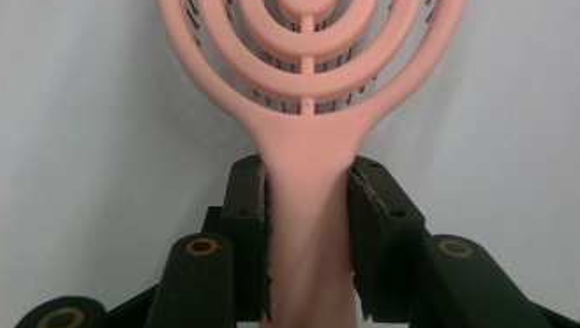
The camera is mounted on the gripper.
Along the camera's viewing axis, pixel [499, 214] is 12.8 centimeters out.
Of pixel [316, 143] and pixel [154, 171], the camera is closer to pixel [316, 143].
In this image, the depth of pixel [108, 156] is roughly 13.1 centimeters.
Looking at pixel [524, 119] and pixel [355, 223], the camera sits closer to pixel [355, 223].
